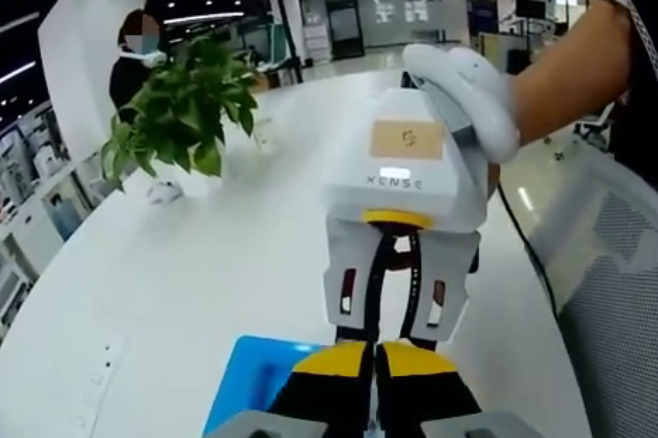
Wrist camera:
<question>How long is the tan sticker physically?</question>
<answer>2.5cm.</answer>
